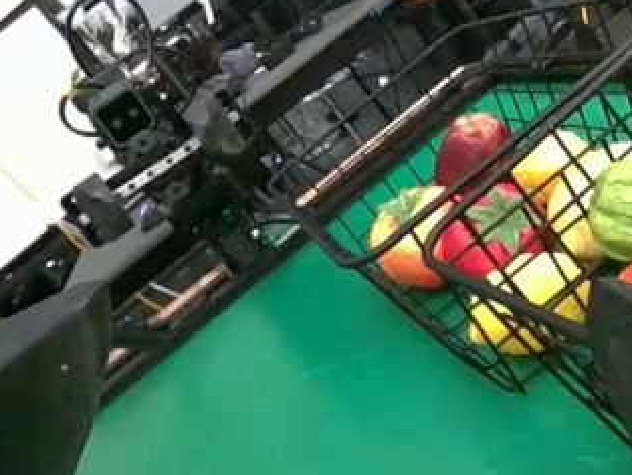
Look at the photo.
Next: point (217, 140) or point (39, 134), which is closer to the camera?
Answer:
point (217, 140)
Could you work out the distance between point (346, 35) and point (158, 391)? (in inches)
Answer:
32.1
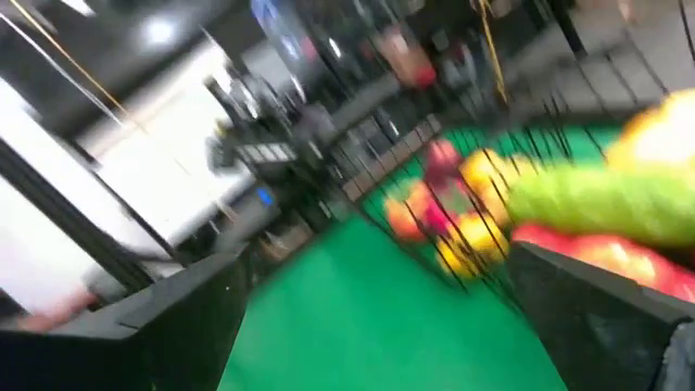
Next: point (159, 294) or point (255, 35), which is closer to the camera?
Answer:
point (159, 294)
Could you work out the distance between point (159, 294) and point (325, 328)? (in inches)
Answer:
16.7
